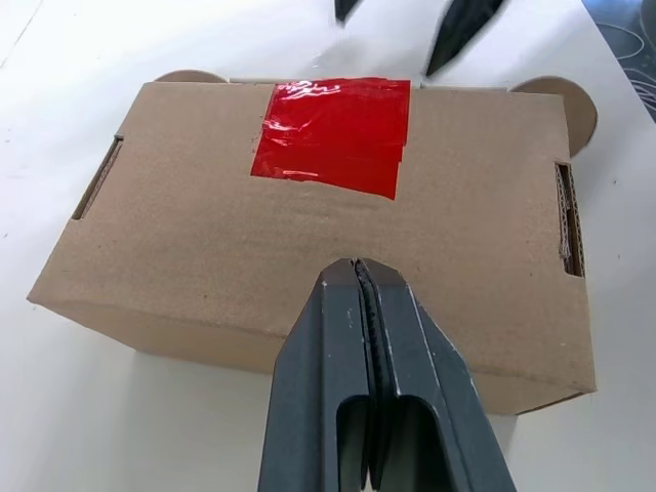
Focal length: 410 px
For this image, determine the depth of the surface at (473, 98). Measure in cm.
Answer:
13.1
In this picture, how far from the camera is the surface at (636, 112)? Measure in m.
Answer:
0.188
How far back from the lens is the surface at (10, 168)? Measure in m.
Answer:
0.225
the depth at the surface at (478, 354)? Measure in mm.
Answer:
92
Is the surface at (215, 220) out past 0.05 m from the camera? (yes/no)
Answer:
yes
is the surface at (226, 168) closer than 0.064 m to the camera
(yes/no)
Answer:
no
